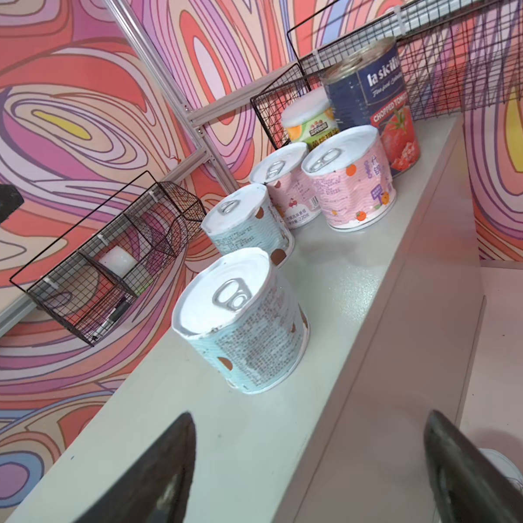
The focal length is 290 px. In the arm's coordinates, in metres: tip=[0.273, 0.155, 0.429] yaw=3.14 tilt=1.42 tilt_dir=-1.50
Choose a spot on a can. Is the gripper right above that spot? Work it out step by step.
Can: pixel (239, 314)
Going straight down, the gripper lands at: (363, 499)
Error right in the picture ≈ -0.042 m
Error up in the picture ≈ 0.071 m
Picture right, in the arm's axes = (cos(yaw), sin(yaw)) = (cos(3.14), sin(3.14)) = (-1.000, 0.002)
Picture up, in the arm's axes = (-sin(yaw), cos(yaw)) = (-0.002, -1.000)
Move = error right × picture right + error up × picture up = -0.042 × (-1.000, 0.002) + 0.071 × (-0.002, -1.000) = (0.042, -0.071) m
Goal = tip + move = (0.273, 0.155) + (0.042, -0.071) = (0.315, 0.084) m
Length of the move = √(0.042² + (-0.071)²) = 0.082 m
Lined up (within 0.02 m)? 0.082 ≥ 0.02, so no
